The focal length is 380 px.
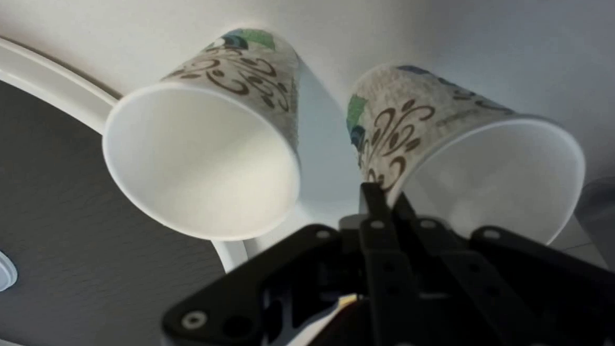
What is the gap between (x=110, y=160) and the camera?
16.7 centimetres

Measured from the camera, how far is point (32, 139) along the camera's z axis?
0.285 meters

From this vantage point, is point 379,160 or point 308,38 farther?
point 308,38

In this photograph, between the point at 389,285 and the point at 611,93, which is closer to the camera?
the point at 389,285

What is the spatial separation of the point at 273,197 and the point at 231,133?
70 millimetres

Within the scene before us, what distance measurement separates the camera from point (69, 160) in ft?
0.969

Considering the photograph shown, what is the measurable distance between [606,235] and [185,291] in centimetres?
36.3

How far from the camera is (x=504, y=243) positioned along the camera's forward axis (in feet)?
0.378

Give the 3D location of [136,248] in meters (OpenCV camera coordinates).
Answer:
(-0.157, 0.069, 0.355)

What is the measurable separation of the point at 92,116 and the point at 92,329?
323 millimetres

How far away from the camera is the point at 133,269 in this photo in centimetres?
37.6

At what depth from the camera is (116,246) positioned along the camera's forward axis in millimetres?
357

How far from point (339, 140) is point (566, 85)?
0.504 ft

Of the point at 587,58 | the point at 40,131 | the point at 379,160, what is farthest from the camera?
the point at 40,131

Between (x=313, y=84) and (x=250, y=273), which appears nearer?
(x=250, y=273)

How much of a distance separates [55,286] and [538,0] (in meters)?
0.494

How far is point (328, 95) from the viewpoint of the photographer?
0.874ft

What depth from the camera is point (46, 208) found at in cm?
33.3

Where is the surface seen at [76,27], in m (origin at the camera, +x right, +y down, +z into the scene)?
(-0.151, -0.095, 0.251)

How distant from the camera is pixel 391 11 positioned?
229mm

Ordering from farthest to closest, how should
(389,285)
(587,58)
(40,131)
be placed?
(40,131), (587,58), (389,285)

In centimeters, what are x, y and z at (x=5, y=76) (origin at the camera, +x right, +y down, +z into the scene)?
(-18.8, -6.0, 24.0)

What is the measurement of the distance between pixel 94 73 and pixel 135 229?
0.138m
